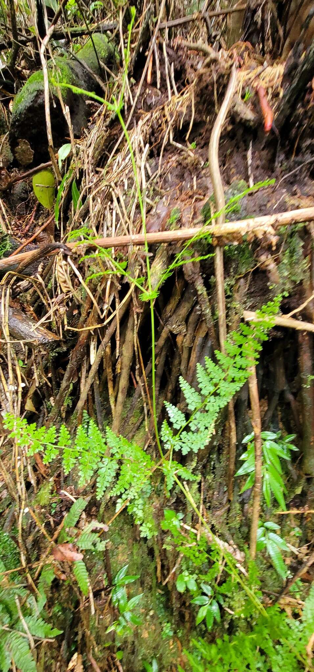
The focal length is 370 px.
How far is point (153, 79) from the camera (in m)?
0.689
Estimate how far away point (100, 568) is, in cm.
56.5
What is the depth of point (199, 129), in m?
0.603
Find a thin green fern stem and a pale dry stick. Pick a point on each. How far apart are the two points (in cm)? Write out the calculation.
Thin green fern stem: pixel (149, 282), depth: about 45.0 cm
Pale dry stick: pixel (218, 255), depth: about 46.0 cm
Difference in the image plane: about 9.3 cm
Depth difference = 46.0 - 45.0 = 1.0 cm
Total distance = sqrt(difference in the image plane^2 + depth difference^2) = sqrt(9.3^2 + 1.0^2) = 9.4 cm
